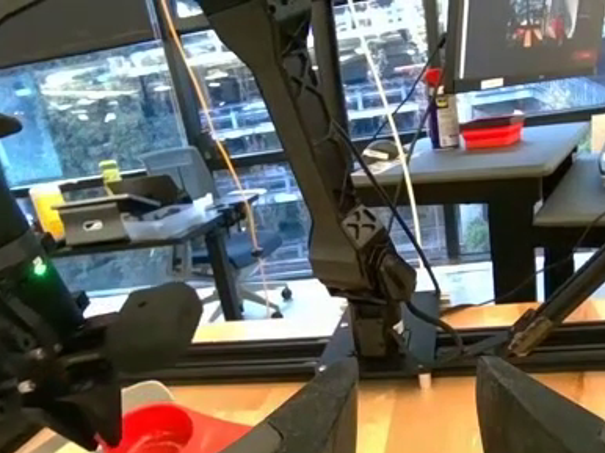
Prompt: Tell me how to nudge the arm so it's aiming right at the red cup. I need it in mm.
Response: left by 159; down by 184

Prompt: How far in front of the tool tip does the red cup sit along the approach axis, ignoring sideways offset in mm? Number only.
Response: 224

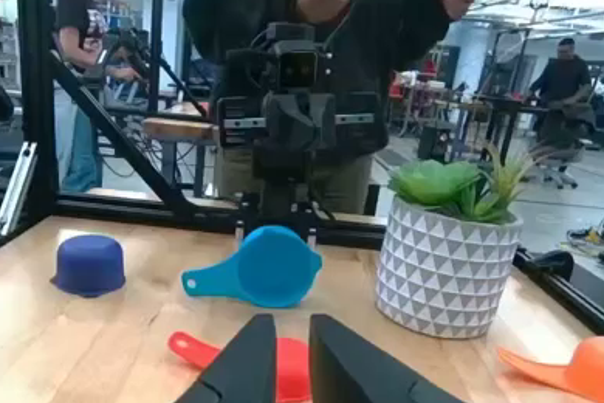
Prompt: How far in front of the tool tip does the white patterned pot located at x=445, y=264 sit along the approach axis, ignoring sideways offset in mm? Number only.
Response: 359

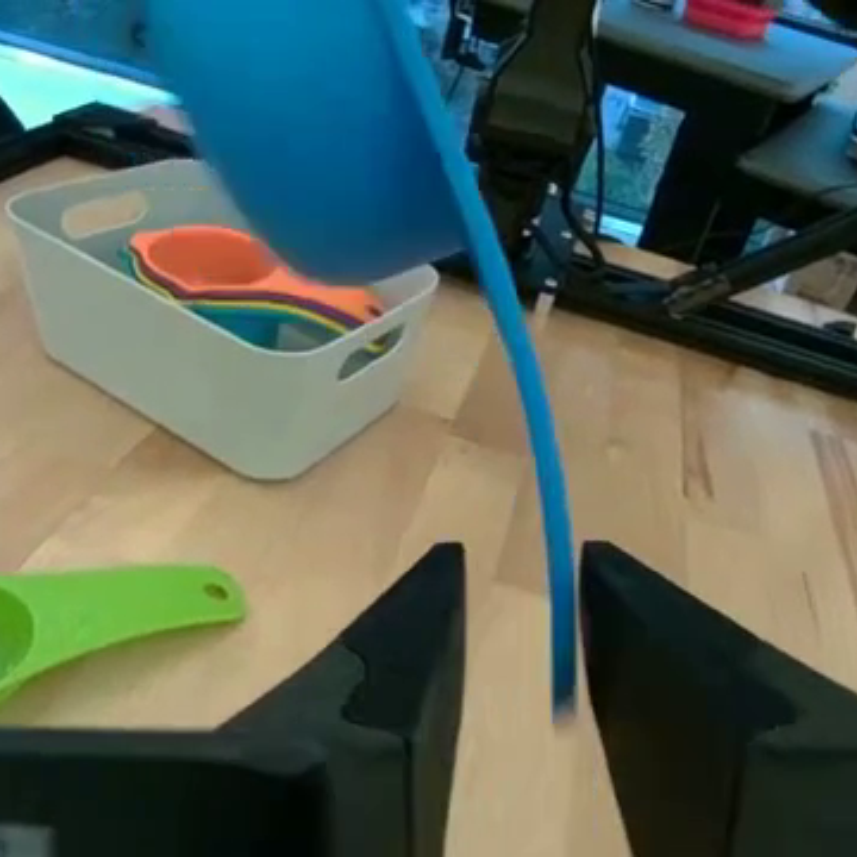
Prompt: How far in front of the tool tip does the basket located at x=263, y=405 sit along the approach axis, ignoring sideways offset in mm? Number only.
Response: 233

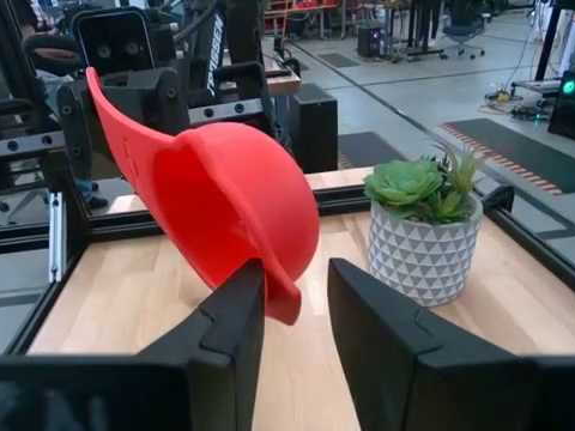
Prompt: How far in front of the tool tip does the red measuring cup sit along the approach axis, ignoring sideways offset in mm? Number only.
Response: 40

